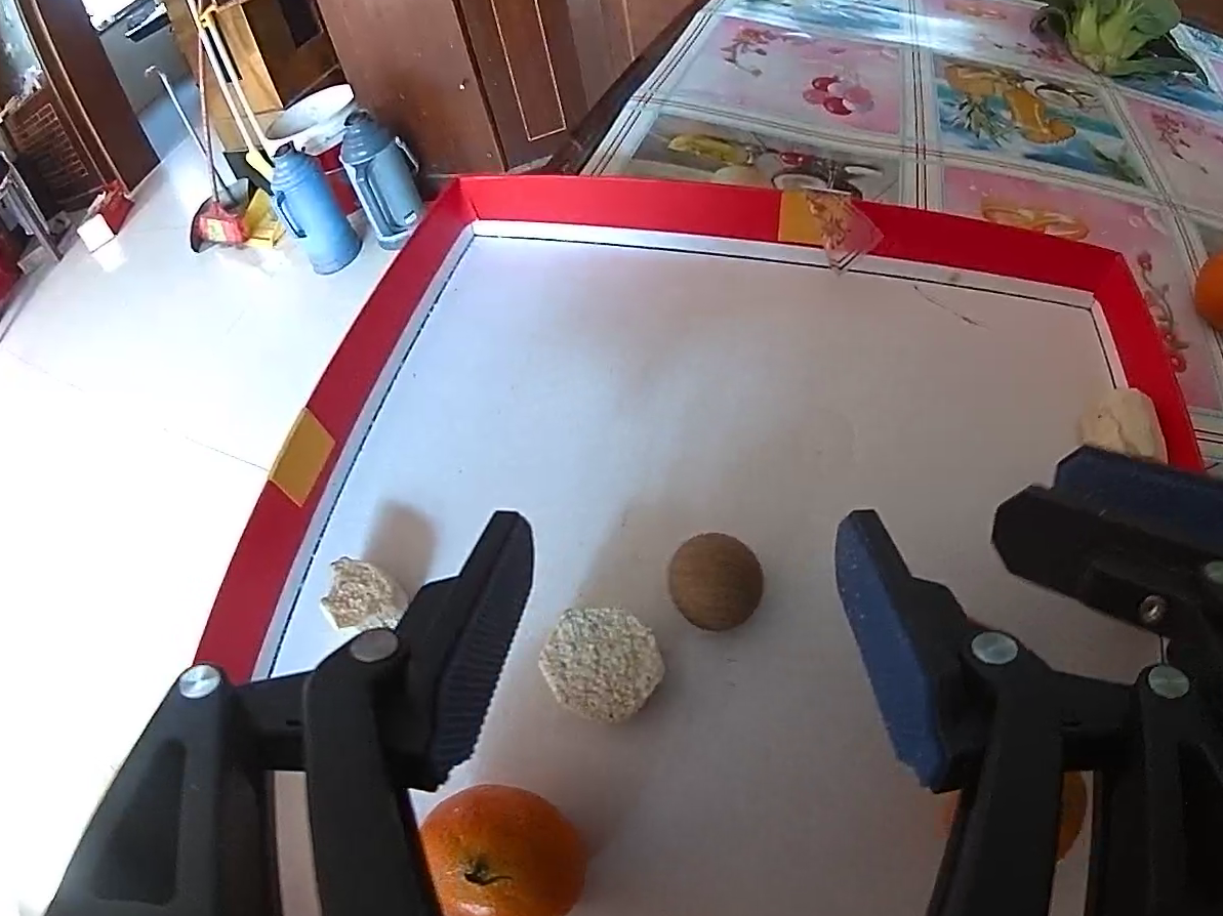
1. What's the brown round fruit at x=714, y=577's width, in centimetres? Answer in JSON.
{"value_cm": 2.2}
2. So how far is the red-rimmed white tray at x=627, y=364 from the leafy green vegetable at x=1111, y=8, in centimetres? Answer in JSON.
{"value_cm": 41.7}
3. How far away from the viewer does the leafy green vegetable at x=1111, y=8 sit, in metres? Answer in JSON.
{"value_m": 0.309}
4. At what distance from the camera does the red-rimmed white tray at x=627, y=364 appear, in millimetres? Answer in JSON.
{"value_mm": 197}
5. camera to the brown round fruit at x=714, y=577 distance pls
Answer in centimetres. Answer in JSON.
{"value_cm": 13.2}
